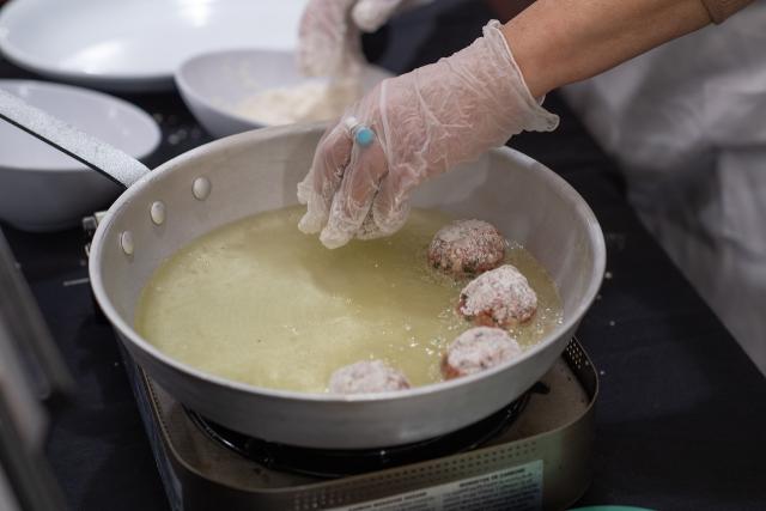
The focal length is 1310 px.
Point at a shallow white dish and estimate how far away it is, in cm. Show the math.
Position in the image: (241, 83)
Opposite edges: (181, 95), (387, 71)
Span in pixels = √((387 - 181)² + (95 - 71)²) = 207 px
True span ≈ 19.0 cm
Depth = focal length × true span / span in pixels = 1310 × 19.0 / 207 = 120.2 cm
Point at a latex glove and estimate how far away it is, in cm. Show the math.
Position in the image: (415, 139)
Opposite edges: (301, 223), (516, 65)
Span in pixels = √((516 - 301)² + (223 - 65)²) = 267 px
True span ≈ 16.9 cm
Depth = focal length × true span / span in pixels = 1310 × 16.9 / 267 = 82.9 cm
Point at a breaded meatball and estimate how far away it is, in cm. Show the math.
Position in the image: (478, 351)
Opposite edges: (442, 364), (512, 339)
Span in pixels = √((512 - 442)² + (364 - 339)²) = 74 px
True span ≈ 4.3 cm
Depth = focal length × true span / span in pixels = 1310 × 4.3 / 74 = 76.1 cm
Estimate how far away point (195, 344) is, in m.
0.812
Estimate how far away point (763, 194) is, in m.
1.044
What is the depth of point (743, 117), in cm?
104.0
